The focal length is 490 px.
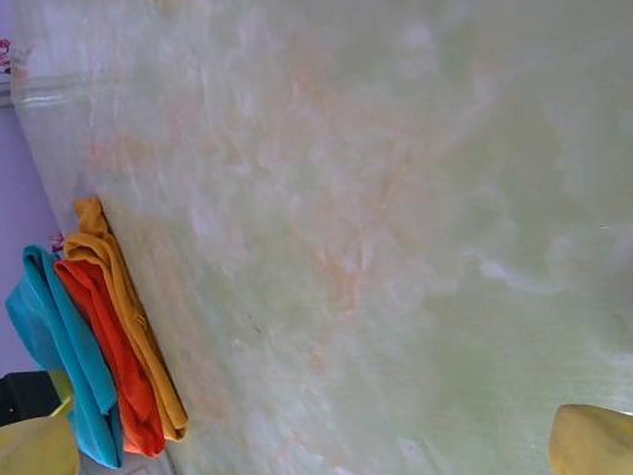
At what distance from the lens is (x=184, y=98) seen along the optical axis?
0.239 meters

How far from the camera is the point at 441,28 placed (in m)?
0.118

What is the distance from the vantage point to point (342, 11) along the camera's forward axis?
141 millimetres

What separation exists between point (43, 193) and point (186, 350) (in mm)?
503

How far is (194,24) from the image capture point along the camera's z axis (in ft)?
0.686

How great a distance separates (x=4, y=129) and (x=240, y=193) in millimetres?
668

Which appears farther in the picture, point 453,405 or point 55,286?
point 55,286

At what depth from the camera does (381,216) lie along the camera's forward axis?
154 mm

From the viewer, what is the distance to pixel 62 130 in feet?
1.557

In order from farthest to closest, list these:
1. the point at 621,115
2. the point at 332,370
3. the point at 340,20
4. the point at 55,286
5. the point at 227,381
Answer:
the point at 55,286
the point at 227,381
the point at 332,370
the point at 340,20
the point at 621,115

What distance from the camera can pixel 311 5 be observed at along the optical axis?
150 mm

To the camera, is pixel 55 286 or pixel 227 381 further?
pixel 55 286

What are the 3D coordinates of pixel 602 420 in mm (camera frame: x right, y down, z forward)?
(48, 31, 82)

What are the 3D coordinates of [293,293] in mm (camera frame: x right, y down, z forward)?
(-10, 24, 211)

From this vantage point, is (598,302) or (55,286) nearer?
(598,302)

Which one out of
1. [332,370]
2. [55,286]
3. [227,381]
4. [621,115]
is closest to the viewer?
[621,115]

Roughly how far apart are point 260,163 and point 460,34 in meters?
0.105

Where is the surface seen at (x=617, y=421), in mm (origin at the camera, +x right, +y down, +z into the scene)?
(50, 31, 82)

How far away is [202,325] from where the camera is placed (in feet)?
1.033

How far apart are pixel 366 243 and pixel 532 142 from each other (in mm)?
67

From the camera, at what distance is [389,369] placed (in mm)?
174

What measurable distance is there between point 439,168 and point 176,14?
15.5 cm

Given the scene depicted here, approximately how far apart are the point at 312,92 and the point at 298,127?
15mm
